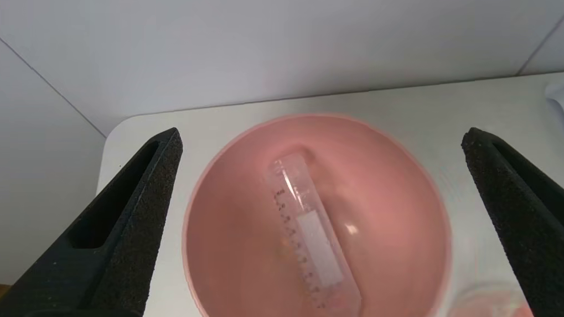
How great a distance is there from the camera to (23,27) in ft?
0.725

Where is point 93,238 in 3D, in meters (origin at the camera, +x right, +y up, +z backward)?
(-0.042, -0.018, -0.081)

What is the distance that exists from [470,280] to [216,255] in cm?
17.9

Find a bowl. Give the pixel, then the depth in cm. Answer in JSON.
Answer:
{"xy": [322, 136], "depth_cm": 24.7}

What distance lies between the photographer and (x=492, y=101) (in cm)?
31.2

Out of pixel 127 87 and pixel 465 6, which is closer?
pixel 465 6

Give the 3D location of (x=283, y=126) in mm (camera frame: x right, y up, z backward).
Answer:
(1, 21, -238)

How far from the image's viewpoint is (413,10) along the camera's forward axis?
24.5cm

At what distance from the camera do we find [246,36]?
0.829ft

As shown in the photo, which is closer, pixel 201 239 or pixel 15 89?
pixel 201 239

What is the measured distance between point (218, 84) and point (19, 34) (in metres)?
0.135

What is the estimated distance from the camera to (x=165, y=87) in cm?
29.5

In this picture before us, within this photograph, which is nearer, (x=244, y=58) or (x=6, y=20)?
(x=6, y=20)

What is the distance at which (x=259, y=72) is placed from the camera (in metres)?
0.290

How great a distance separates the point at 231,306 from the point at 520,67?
0.320 meters

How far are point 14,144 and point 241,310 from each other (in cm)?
26.7

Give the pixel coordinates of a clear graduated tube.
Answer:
(309, 245)

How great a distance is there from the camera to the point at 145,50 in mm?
253

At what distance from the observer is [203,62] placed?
0.892 feet
